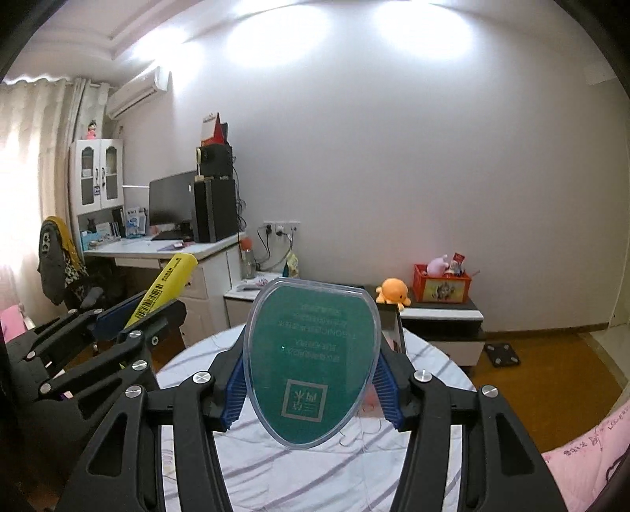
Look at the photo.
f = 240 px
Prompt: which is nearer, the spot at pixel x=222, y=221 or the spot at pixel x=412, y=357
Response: the spot at pixel x=412, y=357

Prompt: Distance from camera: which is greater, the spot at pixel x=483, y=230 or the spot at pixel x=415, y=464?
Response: the spot at pixel x=483, y=230

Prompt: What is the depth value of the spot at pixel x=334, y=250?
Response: about 5.0 feet

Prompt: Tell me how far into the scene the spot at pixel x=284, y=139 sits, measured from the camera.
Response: about 4.5 feet

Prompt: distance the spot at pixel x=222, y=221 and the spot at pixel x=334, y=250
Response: about 2.3 feet

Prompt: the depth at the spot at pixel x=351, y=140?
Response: about 4.2 feet

